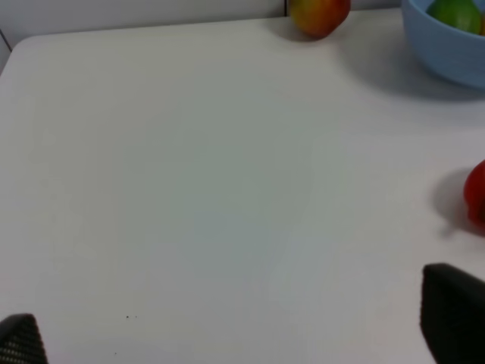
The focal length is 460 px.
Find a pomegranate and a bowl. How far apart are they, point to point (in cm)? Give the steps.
Pomegranate: pixel (320, 14), depth ≈ 55.1 cm
Bowl: pixel (448, 42), depth ≈ 45.5 cm
Offset across the image ≈ 12.5 cm
Depth offset = 55.1 - 45.5 = 9.6 cm
Distance = √(offset across the image² + depth offset²) = √(12.5² + 9.6²) = 15.8 cm
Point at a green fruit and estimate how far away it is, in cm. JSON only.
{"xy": [457, 13], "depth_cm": 49.0}
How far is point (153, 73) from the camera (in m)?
0.56
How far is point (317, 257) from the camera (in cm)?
38.2
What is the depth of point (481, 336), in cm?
9.6
